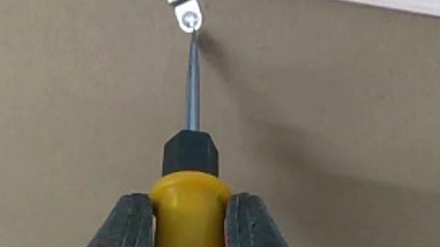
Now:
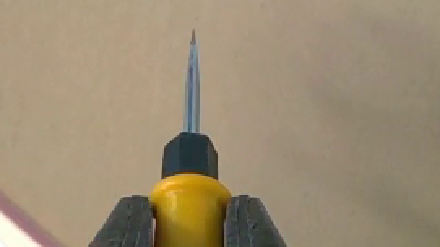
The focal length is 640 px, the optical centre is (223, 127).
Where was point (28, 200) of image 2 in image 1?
out of view
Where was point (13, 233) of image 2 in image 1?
out of view
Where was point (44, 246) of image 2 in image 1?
out of view
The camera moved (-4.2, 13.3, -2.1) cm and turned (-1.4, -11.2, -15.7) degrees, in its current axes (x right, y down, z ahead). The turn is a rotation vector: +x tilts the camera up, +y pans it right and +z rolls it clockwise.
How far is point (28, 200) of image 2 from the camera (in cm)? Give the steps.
Match in image 1: out of view, so can't triangulate
Depth by eye ≈ 33.0 cm
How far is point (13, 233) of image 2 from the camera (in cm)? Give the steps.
Match in image 1: out of view, so can't triangulate
Depth by eye ≈ 32.9 cm
